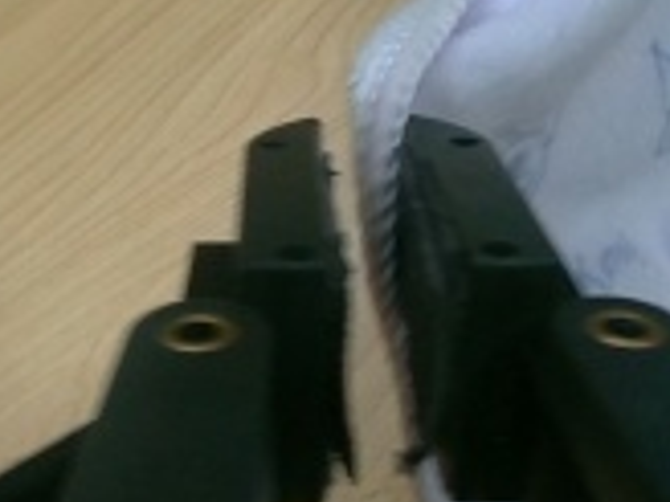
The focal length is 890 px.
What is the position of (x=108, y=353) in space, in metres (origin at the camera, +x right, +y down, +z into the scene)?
(-0.053, 0.024, 0.206)

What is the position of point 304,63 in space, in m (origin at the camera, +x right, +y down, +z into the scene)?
(-0.009, -0.052, 0.243)

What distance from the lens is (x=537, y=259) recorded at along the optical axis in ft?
0.261

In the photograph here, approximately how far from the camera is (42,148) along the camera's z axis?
23.6 centimetres

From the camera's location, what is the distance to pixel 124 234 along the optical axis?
0.221 m

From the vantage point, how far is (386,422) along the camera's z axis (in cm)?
19.4

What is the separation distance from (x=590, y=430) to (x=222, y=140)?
0.581 feet

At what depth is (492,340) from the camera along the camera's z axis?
8.1cm

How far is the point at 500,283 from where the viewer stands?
0.260 ft

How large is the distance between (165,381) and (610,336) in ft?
0.120

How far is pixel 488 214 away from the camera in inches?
3.46

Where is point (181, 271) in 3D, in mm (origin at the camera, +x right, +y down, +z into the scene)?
(-37, 5, 215)

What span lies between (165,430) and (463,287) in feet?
0.098

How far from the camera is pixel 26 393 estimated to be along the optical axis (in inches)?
7.98

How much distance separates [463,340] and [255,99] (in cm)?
16.8

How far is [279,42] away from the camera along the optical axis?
0.247 meters
